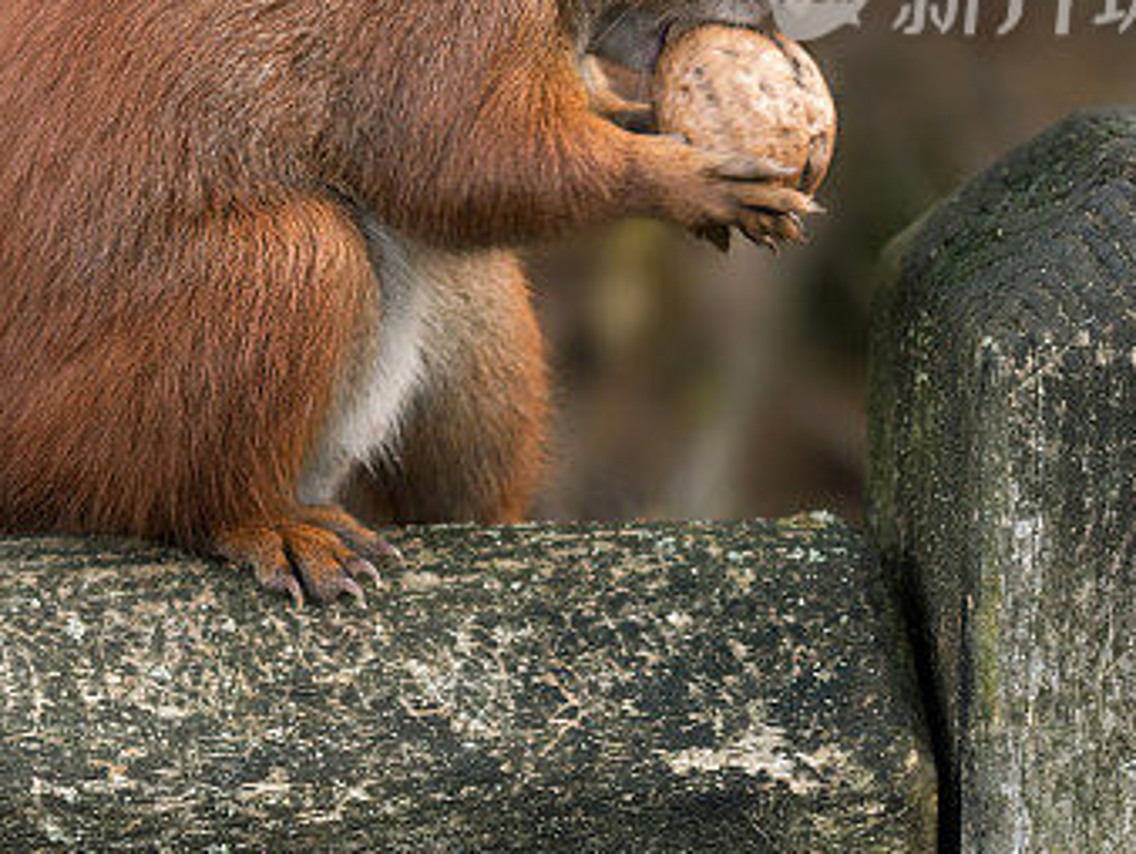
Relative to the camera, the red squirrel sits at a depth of seven hundred eighty-one millimetres.
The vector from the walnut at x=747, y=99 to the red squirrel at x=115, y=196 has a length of one hundred fourteen millimetres.
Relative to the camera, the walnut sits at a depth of seven hundred eighty-nine millimetres.
